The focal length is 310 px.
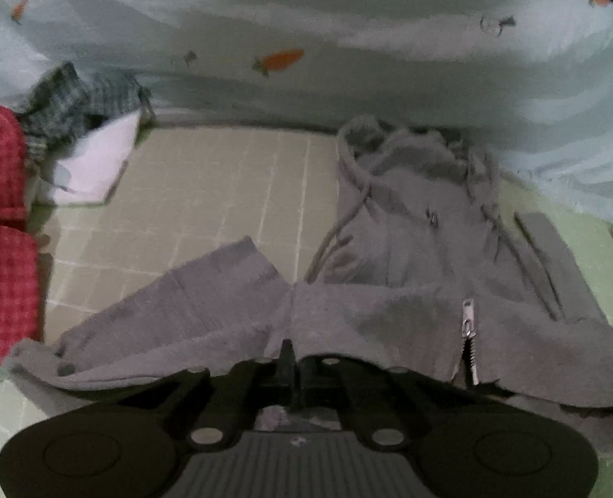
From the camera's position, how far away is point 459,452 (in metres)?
0.048

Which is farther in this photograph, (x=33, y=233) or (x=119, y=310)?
(x=33, y=233)

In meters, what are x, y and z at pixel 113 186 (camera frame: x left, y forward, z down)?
(0.230, 0.315, -0.081)

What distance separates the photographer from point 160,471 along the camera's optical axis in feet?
0.136

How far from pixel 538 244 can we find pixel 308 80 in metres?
0.362

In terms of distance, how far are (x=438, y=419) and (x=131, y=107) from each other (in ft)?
1.531

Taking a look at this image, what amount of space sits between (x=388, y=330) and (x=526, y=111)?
0.385 m

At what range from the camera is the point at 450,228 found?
304mm

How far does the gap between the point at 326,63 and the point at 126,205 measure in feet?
0.914

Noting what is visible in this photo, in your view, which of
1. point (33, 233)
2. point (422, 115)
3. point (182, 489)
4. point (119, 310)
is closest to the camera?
point (182, 489)

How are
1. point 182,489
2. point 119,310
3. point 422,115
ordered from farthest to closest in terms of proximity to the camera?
point 422,115 > point 119,310 > point 182,489

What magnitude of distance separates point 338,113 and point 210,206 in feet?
0.685

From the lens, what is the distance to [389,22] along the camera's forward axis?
0.866ft

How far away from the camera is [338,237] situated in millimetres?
284

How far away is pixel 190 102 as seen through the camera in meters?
0.392

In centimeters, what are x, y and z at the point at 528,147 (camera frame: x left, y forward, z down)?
(-34.9, 37.5, -16.9)

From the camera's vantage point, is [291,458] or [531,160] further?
[531,160]

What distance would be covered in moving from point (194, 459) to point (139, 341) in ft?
0.643

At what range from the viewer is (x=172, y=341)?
21.2 cm

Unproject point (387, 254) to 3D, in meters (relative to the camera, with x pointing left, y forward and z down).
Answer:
(-0.068, 0.253, 0.004)

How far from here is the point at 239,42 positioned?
30.1 centimetres

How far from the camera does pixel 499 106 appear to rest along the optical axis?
32.5 cm

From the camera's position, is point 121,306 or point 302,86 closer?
point 121,306
